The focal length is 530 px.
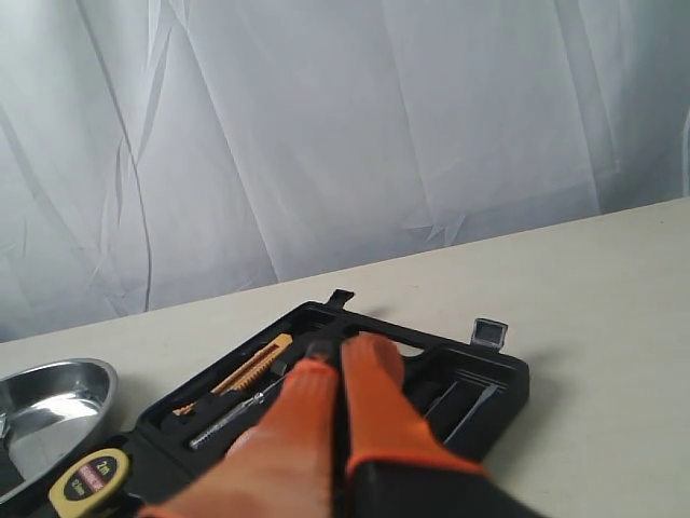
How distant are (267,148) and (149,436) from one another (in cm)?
41.0

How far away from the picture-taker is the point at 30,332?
33.17 inches

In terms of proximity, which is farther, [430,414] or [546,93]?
[546,93]

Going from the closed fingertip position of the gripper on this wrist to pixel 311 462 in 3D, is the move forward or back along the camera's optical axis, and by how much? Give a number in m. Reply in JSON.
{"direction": "back", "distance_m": 0.048}

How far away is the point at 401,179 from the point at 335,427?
654mm

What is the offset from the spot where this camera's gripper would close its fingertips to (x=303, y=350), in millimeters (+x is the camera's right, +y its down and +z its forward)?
(-38, 76, 386)

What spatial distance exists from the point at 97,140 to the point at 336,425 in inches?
28.96

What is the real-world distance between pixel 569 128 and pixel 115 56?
0.598 metres

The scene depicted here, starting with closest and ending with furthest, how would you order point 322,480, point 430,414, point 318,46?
1. point 322,480
2. point 430,414
3. point 318,46

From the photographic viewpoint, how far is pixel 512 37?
66.4 cm

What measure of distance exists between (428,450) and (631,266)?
0.540 m

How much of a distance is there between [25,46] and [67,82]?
65mm

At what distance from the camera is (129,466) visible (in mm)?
406

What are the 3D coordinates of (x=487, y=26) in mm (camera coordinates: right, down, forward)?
(178, -260, 661)

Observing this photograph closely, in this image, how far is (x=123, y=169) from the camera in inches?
29.36

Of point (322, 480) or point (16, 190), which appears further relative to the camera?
point (16, 190)

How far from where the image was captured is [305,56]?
684mm

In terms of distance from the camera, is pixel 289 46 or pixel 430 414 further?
pixel 289 46

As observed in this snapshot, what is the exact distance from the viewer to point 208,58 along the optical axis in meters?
0.689

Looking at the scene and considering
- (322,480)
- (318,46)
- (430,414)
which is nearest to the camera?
(322,480)

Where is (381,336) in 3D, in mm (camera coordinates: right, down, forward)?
(35, 93, 502)

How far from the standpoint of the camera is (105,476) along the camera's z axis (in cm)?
39.9

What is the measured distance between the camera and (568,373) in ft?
1.382

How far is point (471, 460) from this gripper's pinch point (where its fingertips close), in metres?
0.273

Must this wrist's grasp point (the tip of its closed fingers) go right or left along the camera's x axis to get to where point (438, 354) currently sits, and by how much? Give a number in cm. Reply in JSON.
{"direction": "right", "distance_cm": 8.1}

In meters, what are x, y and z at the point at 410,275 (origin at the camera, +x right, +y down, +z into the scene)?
(0.081, 0.047, 0.645)

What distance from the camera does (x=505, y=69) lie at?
0.679 metres
